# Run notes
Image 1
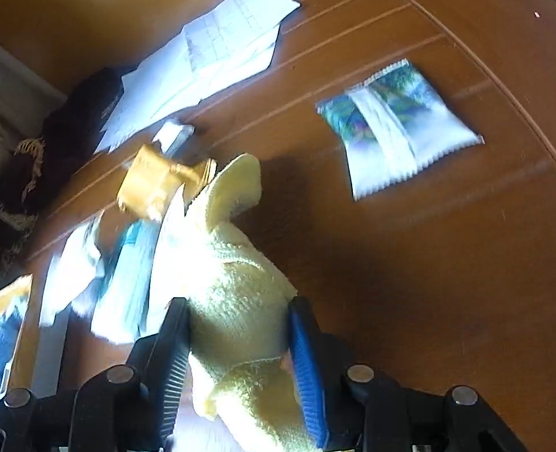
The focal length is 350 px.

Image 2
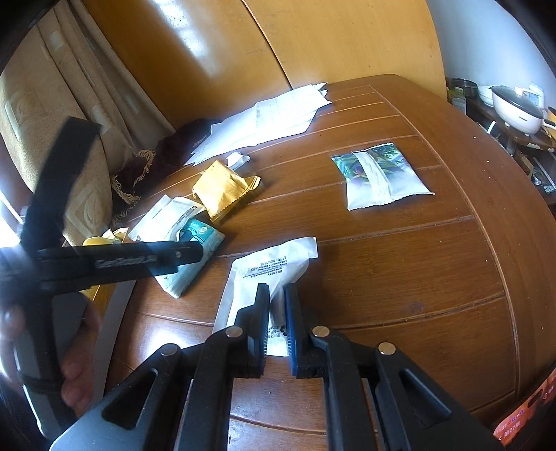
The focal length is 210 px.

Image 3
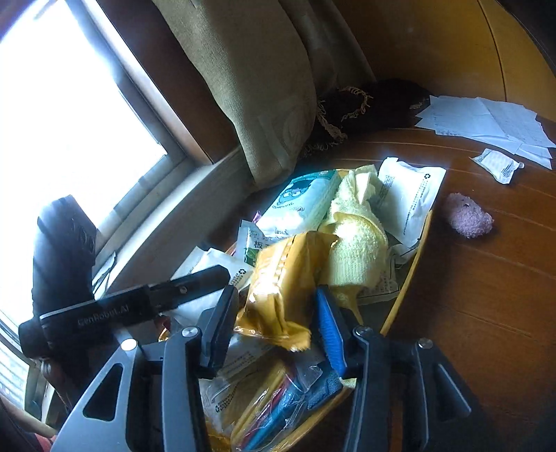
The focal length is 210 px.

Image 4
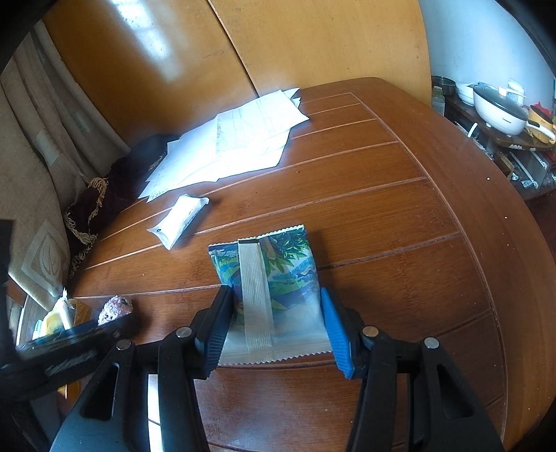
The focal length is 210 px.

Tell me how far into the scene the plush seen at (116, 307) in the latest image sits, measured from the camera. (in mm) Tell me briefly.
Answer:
It's about 160 mm away.
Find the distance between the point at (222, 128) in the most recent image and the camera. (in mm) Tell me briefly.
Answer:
Roughly 358 mm from the viewpoint.
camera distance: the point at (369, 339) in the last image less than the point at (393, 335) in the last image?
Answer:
yes
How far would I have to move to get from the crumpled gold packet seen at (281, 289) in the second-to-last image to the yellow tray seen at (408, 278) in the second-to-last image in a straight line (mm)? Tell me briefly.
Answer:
My estimate is 84 mm.
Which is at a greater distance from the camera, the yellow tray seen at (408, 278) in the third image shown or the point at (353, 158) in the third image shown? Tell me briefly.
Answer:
Looks like the point at (353, 158) in the third image shown.
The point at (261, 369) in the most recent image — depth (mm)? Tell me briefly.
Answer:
116 mm.
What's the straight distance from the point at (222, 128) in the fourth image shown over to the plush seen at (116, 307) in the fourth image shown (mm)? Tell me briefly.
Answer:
I'd say 342 mm.
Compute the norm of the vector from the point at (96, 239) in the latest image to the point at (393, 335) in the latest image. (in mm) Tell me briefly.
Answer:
Straight line: 516 mm.
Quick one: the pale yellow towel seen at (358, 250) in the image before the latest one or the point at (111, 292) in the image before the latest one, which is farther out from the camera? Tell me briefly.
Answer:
The point at (111, 292) in the image before the latest one is further.
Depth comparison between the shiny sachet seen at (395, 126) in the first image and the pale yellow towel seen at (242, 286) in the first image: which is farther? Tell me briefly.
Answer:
It's the shiny sachet.
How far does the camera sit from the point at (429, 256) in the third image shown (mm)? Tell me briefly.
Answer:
I'd say 164 mm.
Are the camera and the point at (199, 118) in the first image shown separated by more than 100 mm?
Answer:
yes
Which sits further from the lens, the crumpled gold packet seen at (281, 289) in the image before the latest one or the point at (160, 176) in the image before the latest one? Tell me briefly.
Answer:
My answer is the point at (160, 176) in the image before the latest one.
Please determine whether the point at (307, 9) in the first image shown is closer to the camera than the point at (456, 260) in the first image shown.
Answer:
no
